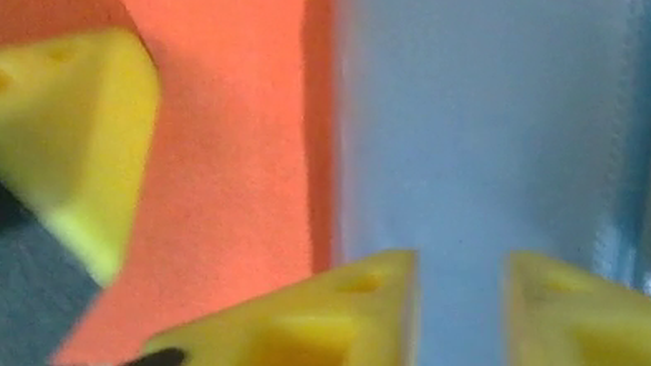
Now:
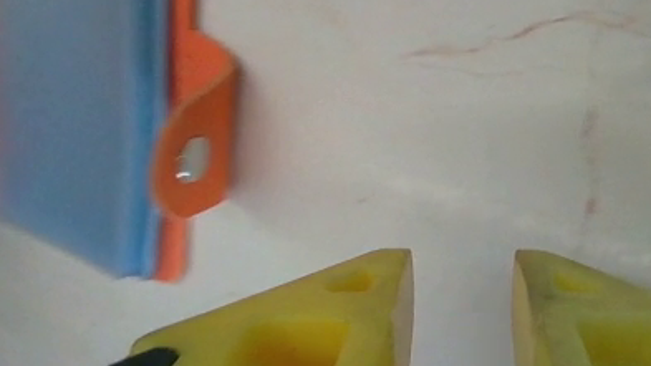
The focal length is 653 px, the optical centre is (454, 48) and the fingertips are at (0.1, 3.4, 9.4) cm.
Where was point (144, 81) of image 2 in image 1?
[630, 245]
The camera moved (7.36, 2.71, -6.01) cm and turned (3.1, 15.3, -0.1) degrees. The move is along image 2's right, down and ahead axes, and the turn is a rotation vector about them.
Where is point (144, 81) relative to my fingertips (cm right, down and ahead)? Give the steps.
Match in image 1: (630, 245)
Lens distortion: small
Corrected for the turn = (630, 245) rotated by (-3.1, -15.3, 0.1) degrees = (453, 277)
Parallax in x = 453 - 144 = 309 px
Pixels from centre = 453 - 454 = -1 px
Depth = (focal length * move right - pixels from centre * move ahead) / parallax = (653 * 7.36 - (-1) * (-6.01)) / 309 = (4806.08 - 6.01) / 309 = 4800.07 / 309 = 15.5 cm
Right of the camera = (x - centre x) * depth / focal length = (144 - 454) * 15.5 / 653 = -7.4 cm
Down from the camera = (y - centre y) * depth / focal length = (81 - 48) * 15.5 / 653 = 0.8 cm
Offset = (right, down, depth) - fingertips = (-7.4, 0.8, 15.5) - (0.1, 3.4, 9.4) = (-7.5, -2.6, 6.1) cm
Between the fingers? no
